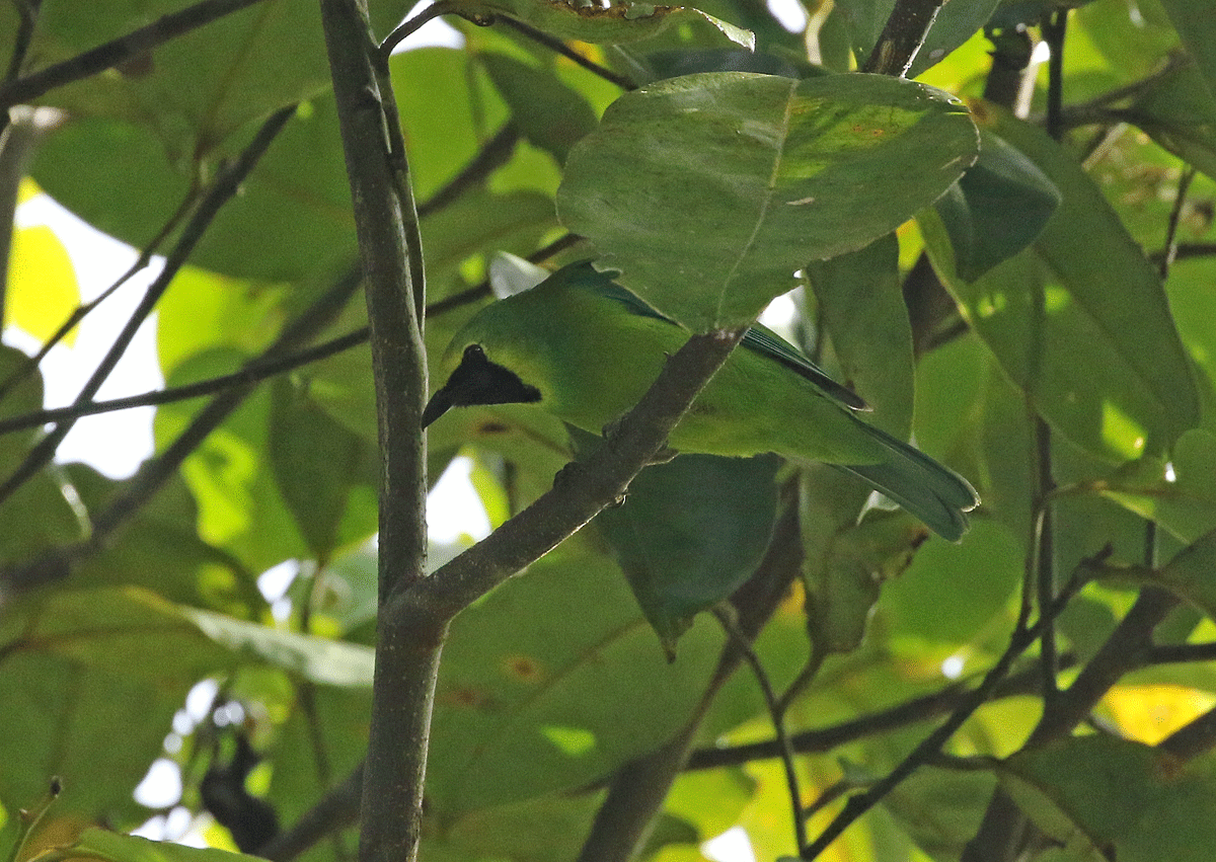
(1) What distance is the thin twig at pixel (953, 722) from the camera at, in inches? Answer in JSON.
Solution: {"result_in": 26.5}
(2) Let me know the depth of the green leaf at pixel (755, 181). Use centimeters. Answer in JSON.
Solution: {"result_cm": 47.9}
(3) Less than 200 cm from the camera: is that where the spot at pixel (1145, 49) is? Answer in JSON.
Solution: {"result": true}
